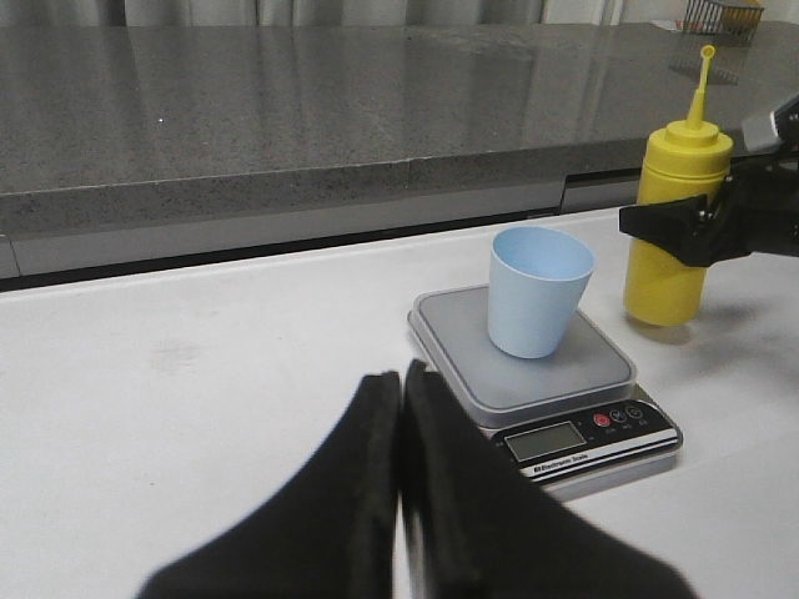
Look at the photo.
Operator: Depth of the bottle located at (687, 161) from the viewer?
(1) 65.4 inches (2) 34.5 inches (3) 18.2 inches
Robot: (3) 18.2 inches
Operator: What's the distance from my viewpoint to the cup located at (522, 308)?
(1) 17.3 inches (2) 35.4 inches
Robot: (1) 17.3 inches
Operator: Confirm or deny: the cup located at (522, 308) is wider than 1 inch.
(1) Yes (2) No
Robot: (1) Yes
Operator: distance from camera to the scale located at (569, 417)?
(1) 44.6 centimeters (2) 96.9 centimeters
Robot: (1) 44.6 centimeters
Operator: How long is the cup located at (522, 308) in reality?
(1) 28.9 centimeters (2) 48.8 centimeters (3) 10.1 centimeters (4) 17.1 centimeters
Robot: (3) 10.1 centimeters
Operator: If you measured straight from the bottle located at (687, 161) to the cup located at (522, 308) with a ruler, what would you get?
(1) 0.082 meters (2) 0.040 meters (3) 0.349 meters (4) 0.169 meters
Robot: (4) 0.169 meters
